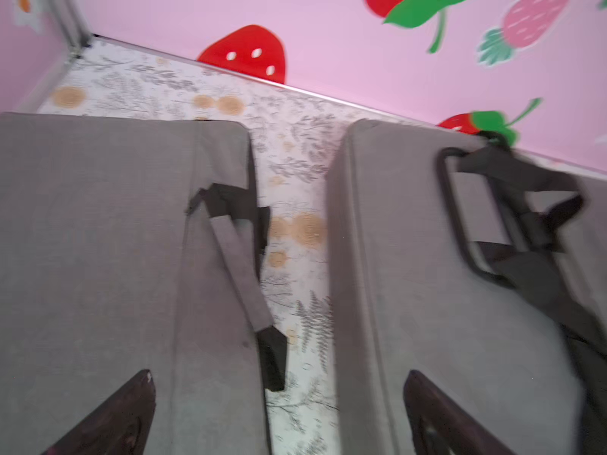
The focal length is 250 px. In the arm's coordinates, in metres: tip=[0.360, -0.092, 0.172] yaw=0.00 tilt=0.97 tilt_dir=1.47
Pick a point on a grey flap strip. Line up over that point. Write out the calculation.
Grey flap strip: pixel (238, 272)
Going straight down, the gripper lands at: (265, 374)
Gap right in the picture ~ -0.028 m
Gap up in the picture ~ 0.077 m
Picture right, in the arm's axes = (cos(yaw), sin(yaw)) = (cos(0.00), sin(0.00)) = (1.000, 0.000)
Picture up, in the arm's axes = (-sin(yaw), cos(yaw)) = (0.000, 1.000)
Move = gap right * picture right + gap up * picture up = -0.028 * (1.000, 0.000) + 0.077 * (0.000, 1.000) = (-0.028, 0.077) m
New position = tip + move = (0.360, -0.092) + (-0.028, 0.077) = (0.332, -0.015) m
Length of the move = sqrt((-0.028)**2 + 0.077**2) = 0.082 m
Lined up to begin with (within 0.02 m)? 0.082 >= 0.02, so no
